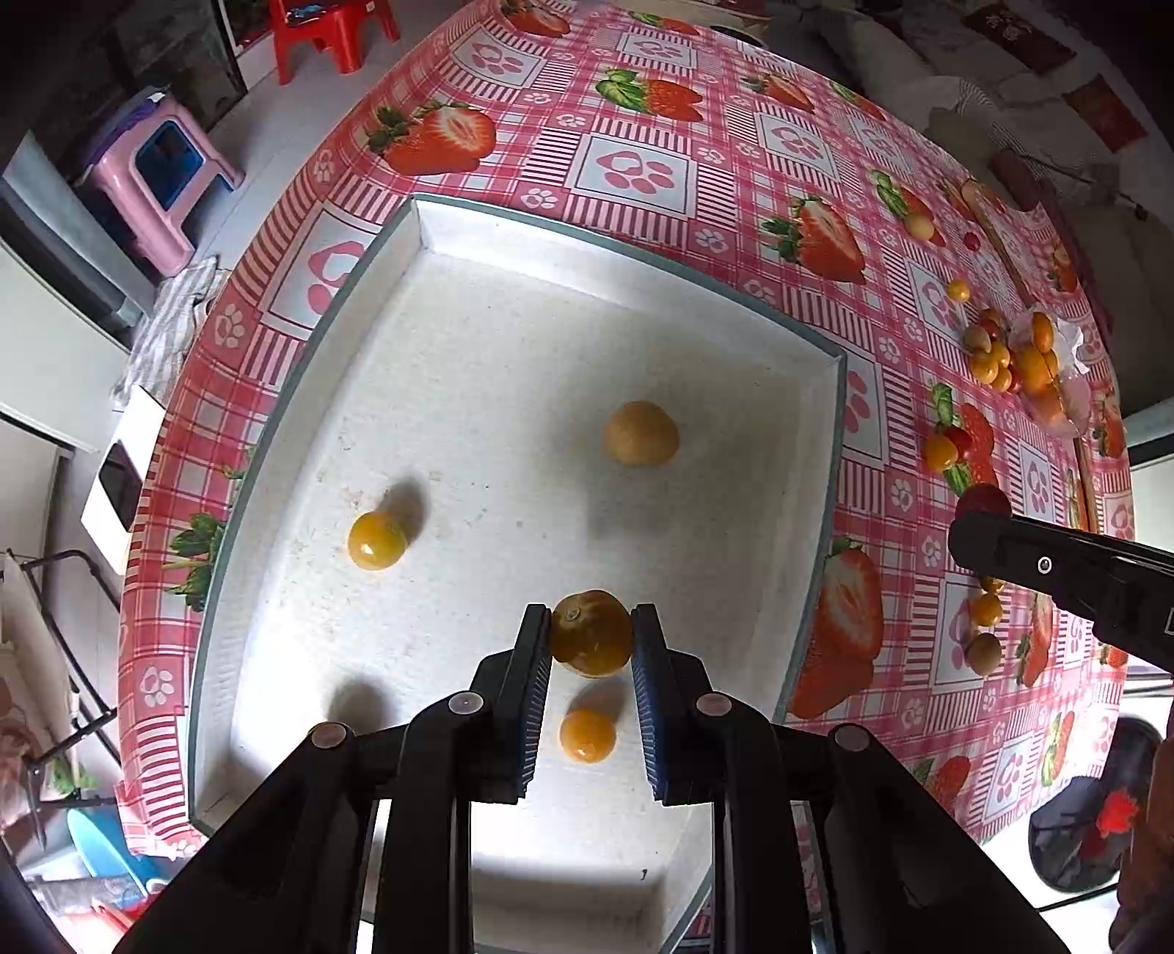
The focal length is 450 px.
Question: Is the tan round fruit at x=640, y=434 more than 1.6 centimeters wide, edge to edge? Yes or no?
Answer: yes

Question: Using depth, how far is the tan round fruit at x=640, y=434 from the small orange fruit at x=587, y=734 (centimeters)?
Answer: 10.9 centimeters

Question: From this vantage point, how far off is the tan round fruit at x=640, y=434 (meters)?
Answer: 0.161 meters

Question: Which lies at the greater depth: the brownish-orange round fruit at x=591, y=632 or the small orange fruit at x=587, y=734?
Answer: the small orange fruit

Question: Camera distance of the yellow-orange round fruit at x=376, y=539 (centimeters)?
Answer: 14.2 centimeters

